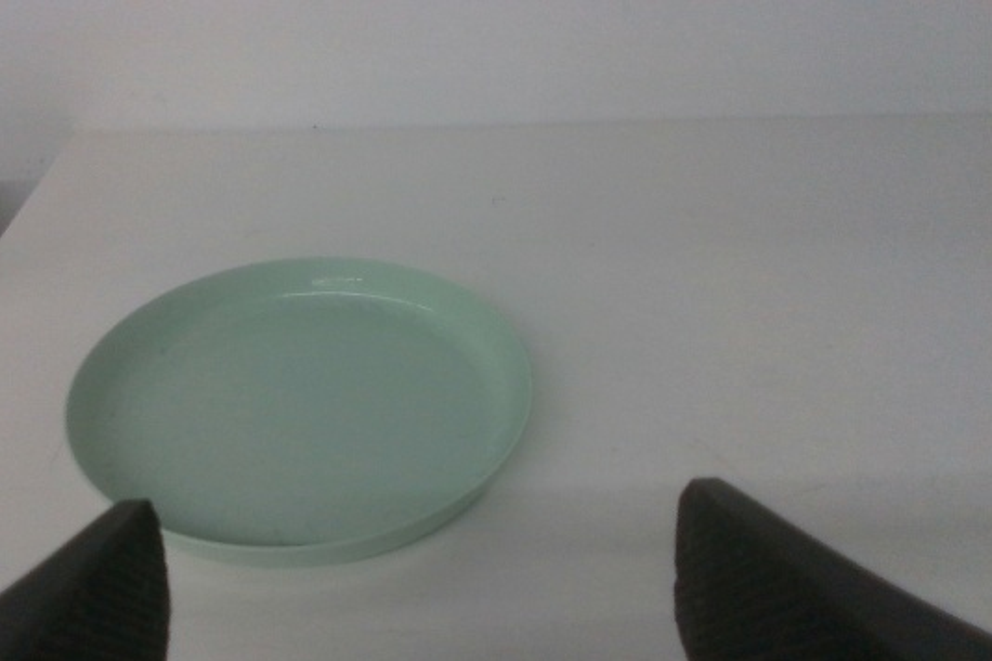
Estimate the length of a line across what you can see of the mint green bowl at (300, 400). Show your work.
Physical span ~ 17.6 cm
Edges: (67, 419), (527, 404)
Apparent span = sqrt((527 - 67)**2 + (419 - 404)**2) = 460 px
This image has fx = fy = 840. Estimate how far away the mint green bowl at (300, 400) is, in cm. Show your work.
Distance from the camera = focal length * physical span / apparent span = 840 * 17.6 / 460 = 32.1 cm
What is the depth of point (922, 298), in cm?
40.4
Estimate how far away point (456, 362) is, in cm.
36.4
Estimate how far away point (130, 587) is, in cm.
10.3
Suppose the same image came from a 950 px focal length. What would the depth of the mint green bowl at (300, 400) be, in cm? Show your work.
Distance from the camera = focal length * physical span / apparent span = 950 * 17.6 / 460 = 36.3 cm
